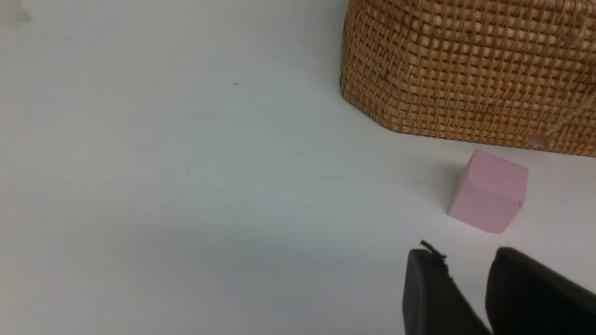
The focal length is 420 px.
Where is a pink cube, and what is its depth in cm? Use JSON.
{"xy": [489, 194], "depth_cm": 25.0}
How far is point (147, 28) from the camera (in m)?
0.380
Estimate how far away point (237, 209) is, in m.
0.252
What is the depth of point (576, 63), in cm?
27.8
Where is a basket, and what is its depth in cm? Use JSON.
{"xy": [468, 70], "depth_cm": 28.5}
